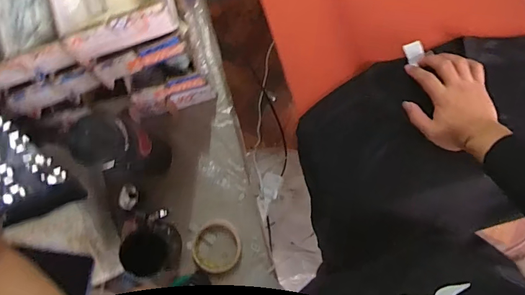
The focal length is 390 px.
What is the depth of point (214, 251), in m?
0.724
